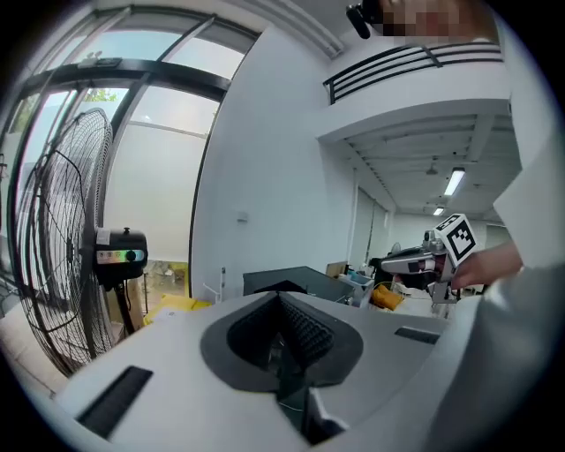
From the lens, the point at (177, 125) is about 0.86 meters away.
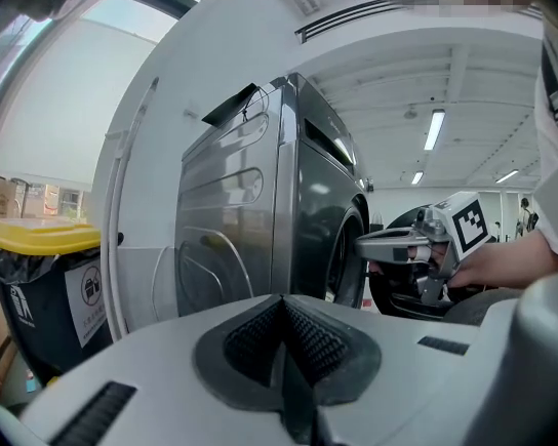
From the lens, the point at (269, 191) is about 0.19 meters away.
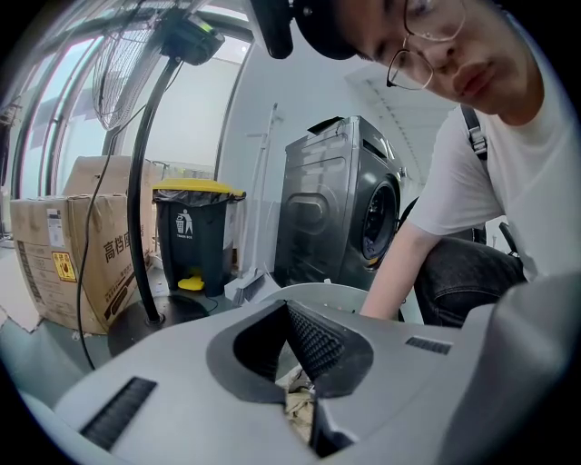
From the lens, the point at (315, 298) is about 0.31 meters away.
